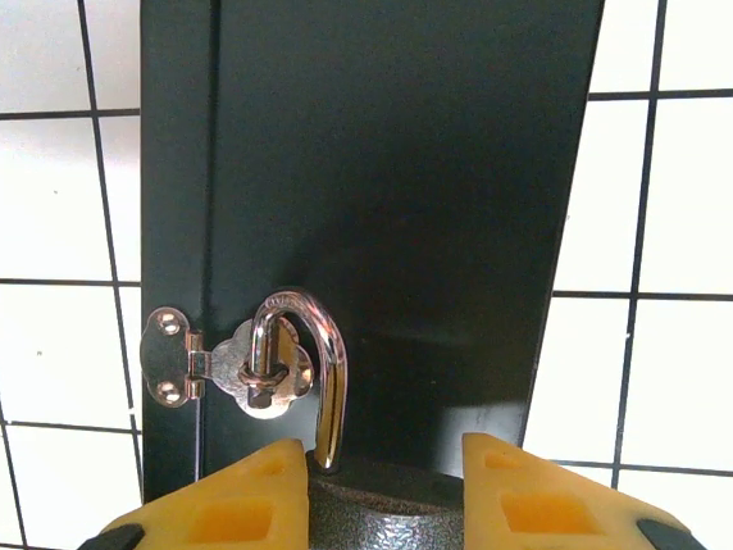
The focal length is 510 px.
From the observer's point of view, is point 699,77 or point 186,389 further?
point 699,77

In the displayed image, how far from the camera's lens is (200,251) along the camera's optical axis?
0.101 m

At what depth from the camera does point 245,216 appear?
0.100m

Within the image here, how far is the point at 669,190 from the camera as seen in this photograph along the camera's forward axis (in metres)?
0.250

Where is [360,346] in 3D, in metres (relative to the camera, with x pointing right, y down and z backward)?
(-0.001, 0.014, -0.100)

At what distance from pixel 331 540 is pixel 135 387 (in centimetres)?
28.9

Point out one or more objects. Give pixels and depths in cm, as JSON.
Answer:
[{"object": "hasp", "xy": [233, 371], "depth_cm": 10.2}, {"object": "upright black box", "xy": [386, 162], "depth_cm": 9.6}, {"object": "padlock", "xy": [386, 533], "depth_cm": 7.3}, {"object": "silver shackle", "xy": [333, 386], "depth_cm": 8.3}]

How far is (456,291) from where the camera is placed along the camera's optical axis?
0.096m

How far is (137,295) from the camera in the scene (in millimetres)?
319

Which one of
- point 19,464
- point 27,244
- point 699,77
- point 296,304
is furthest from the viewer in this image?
point 19,464

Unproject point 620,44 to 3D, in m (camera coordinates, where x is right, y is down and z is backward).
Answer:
(0.122, -0.111, -0.241)

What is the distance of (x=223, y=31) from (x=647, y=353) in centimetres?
26.3

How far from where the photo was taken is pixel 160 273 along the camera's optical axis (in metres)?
0.103

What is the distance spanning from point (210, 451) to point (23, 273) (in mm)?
283

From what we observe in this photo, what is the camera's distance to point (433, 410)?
0.334ft

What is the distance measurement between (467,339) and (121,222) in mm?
267

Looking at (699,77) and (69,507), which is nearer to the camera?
(699,77)

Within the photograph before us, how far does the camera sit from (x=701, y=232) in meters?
0.252
